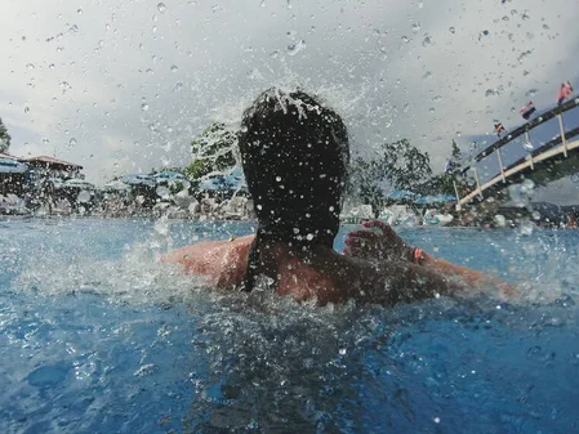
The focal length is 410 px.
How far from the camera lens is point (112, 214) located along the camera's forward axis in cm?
1689

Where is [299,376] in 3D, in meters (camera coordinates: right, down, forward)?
(0.04, 0.58, 1.51)

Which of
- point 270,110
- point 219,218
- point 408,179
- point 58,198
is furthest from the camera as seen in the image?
point 58,198

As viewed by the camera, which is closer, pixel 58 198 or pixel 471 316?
pixel 471 316

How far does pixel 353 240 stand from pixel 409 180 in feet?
10.8

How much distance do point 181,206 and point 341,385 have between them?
47.3 feet

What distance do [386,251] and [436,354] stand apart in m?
1.17

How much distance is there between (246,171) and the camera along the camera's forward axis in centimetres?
215

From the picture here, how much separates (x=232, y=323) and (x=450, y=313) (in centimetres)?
112

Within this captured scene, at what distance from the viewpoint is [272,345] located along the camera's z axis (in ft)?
5.74

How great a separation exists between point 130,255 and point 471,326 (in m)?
3.30

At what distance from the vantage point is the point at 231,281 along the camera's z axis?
87.1 inches

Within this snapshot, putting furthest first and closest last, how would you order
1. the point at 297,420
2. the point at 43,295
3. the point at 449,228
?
the point at 449,228 → the point at 43,295 → the point at 297,420

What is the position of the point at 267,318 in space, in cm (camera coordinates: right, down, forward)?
(-11, 49, 198)

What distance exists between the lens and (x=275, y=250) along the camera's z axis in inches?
82.9

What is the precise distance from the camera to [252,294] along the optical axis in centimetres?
212

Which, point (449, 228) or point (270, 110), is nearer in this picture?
point (270, 110)

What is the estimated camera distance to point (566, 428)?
1.24 m

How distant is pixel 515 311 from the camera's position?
85.5 inches

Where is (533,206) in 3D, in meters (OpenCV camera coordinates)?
(3.54, -0.15, 6.29)

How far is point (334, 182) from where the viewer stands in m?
2.10

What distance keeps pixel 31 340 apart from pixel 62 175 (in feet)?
80.7

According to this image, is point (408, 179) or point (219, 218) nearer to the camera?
point (408, 179)
